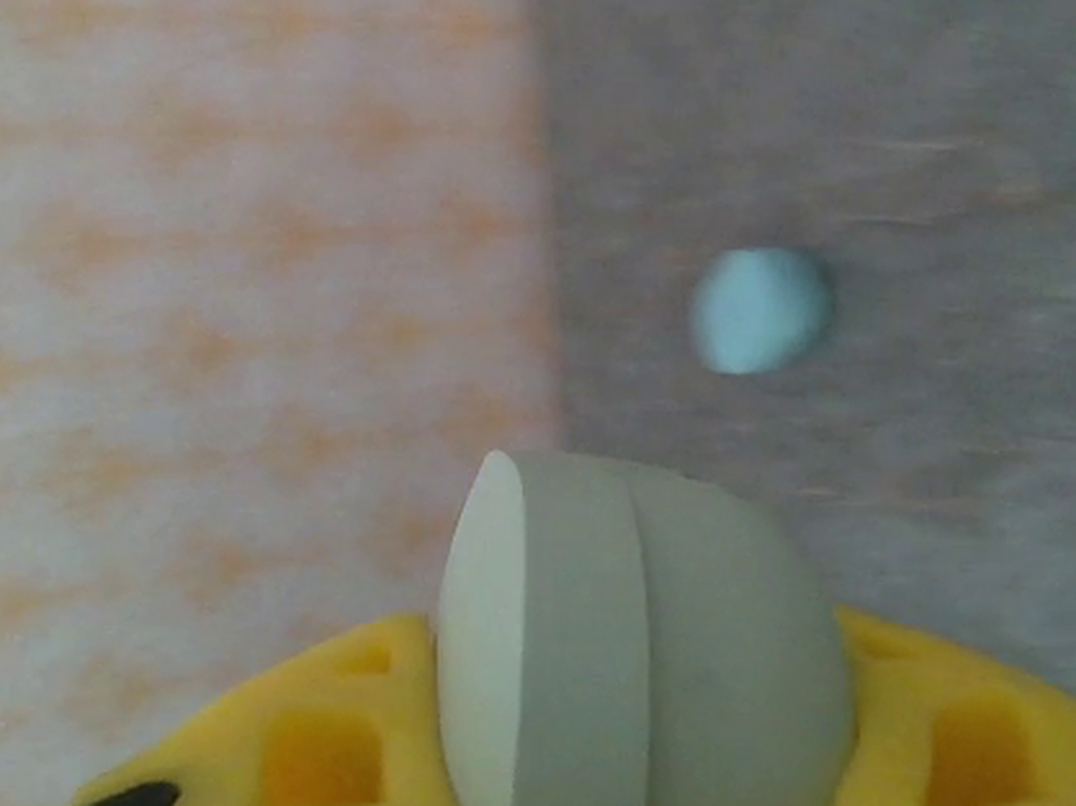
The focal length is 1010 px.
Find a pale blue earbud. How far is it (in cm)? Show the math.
Location: (760, 310)
Opposite edges: (764, 248), (764, 372)
Apparent span = 372 − 248 = 124 px
Actual span ≈ 5.1 cm
Depth = focal length × actual span / apparent span = 1010 × 5.1 / 124 = 41.5 cm
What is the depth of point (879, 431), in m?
0.364
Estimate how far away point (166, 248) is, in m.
0.641
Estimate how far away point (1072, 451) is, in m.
0.286
